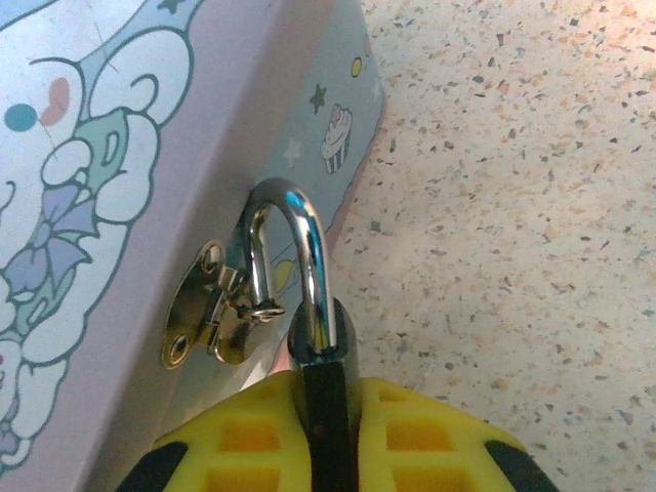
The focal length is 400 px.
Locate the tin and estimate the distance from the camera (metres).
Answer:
(123, 154), 0.064 metres

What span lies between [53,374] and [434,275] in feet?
0.32

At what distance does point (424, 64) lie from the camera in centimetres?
13.7

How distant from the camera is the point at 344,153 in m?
0.11

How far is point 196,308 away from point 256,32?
46 millimetres

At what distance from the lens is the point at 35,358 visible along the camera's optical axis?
6.1cm

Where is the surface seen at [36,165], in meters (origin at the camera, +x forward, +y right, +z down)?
(0.068, -0.050, -0.015)

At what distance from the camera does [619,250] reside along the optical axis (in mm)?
109

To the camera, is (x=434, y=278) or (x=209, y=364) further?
(x=434, y=278)

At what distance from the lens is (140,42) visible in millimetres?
67

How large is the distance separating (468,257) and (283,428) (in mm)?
77

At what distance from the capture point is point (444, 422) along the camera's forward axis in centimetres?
7.1

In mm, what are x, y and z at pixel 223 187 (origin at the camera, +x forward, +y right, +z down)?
(64, -17, -10)

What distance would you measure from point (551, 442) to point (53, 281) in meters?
0.12

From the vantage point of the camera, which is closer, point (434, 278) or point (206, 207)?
point (206, 207)

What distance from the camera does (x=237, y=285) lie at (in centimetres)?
7.9

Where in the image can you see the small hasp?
[210,308]

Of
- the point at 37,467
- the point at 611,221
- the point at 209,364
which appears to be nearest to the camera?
the point at 37,467

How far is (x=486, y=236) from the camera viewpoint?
11.9 cm
